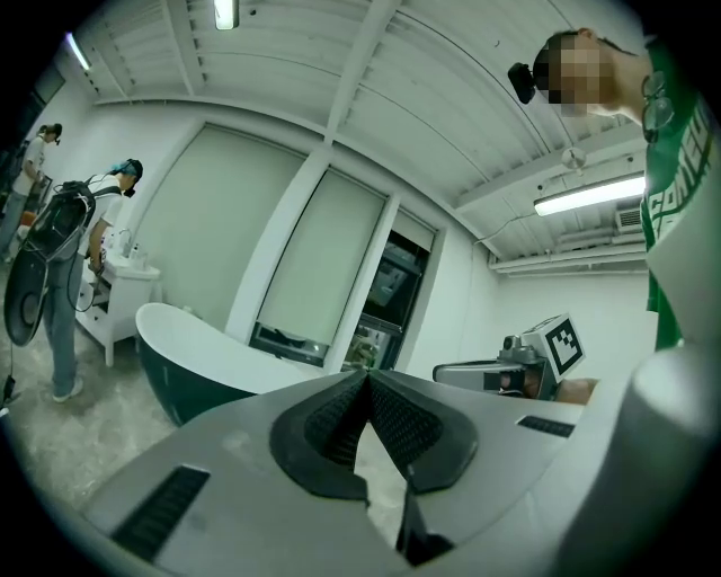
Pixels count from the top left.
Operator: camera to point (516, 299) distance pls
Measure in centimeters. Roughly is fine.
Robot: 209 centimeters
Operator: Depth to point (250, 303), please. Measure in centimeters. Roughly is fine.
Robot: 128 centimeters
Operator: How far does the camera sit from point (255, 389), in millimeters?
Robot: 776 millimeters
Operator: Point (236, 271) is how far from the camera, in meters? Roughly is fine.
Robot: 1.36 meters
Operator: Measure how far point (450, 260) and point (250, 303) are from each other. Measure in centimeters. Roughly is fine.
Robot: 222 centimeters
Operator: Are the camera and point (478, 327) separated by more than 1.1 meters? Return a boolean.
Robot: true
